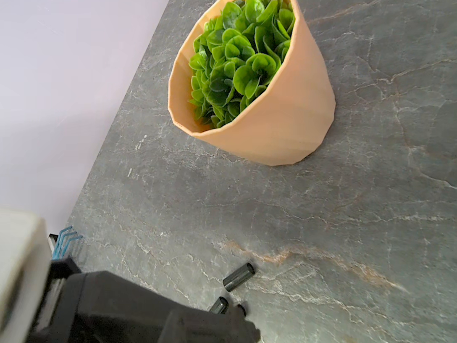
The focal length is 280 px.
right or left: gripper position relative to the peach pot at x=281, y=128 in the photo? left
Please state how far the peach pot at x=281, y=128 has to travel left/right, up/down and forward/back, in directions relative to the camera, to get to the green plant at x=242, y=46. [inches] left 1.3in; up 2.4in; back 0.3in
